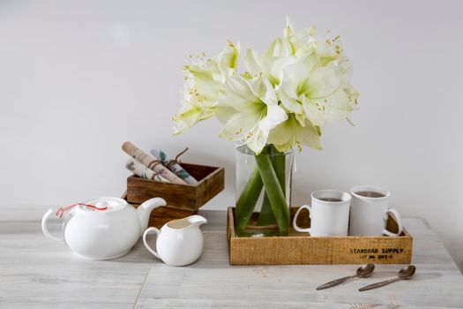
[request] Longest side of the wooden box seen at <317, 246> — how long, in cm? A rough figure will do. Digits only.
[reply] 38
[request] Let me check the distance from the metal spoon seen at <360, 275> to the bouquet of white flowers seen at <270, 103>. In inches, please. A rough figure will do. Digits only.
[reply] 16
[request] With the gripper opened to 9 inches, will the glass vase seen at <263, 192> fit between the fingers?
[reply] Yes.
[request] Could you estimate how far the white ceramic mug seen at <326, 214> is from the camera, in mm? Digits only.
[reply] 1840
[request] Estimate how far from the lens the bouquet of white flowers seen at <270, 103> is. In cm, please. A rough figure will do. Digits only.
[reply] 169
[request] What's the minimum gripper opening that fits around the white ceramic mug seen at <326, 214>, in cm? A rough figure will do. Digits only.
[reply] 11
